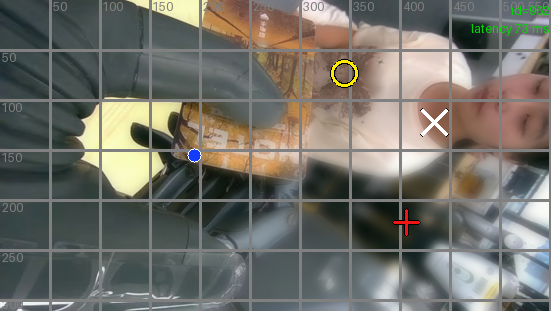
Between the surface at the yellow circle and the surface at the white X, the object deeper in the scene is the surface at the yellow circle.
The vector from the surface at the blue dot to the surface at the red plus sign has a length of 193.6 centimeters.
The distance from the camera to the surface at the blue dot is 11.5 centimeters.
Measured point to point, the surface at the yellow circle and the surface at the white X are 27.5 centimeters apart.
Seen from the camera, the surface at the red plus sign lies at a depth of 178.7 centimeters.
